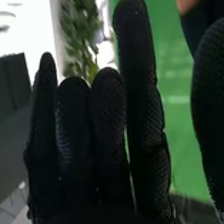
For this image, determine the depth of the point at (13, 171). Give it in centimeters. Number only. 73
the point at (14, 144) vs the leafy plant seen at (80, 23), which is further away leafy plant seen at (80, 23)
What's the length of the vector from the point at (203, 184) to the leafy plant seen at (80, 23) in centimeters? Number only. 203
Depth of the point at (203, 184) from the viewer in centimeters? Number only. 132
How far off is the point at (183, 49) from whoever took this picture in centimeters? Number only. 123
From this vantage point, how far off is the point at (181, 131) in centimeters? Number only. 134
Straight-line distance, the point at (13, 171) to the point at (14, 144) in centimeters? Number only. 7
